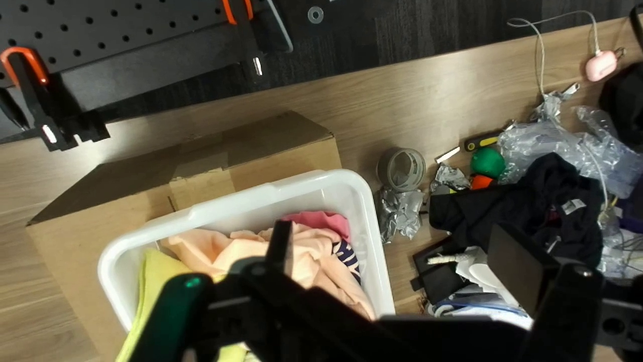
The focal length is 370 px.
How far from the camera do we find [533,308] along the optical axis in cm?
13.0

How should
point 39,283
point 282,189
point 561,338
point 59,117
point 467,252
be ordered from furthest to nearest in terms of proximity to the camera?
point 467,252 > point 39,283 > point 59,117 > point 282,189 > point 561,338

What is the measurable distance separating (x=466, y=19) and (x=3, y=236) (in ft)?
5.310

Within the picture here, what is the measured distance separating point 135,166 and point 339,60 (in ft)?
3.370

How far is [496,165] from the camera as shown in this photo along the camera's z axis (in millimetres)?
794

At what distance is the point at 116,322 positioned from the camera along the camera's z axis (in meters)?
0.445

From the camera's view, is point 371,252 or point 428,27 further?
point 428,27

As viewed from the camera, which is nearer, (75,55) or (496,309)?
(75,55)

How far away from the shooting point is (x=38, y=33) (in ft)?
1.230

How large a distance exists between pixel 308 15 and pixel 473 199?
510mm

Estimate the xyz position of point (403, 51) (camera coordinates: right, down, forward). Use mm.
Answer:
(321, -529, 1473)

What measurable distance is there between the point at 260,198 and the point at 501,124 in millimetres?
677

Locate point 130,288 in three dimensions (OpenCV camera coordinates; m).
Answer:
(-0.188, 0.103, 0.359)

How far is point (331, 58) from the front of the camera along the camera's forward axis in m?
1.406

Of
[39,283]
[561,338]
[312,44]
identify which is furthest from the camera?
[312,44]

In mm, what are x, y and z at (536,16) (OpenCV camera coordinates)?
(913, -714, 1581)

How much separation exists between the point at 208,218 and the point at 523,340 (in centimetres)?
30.2

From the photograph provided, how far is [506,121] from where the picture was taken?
0.827 meters

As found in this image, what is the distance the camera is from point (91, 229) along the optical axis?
40.9 cm

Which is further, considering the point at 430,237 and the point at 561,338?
the point at 430,237

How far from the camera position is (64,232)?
1.322 ft

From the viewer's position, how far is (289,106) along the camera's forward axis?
2.268ft

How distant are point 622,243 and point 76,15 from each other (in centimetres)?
120.5
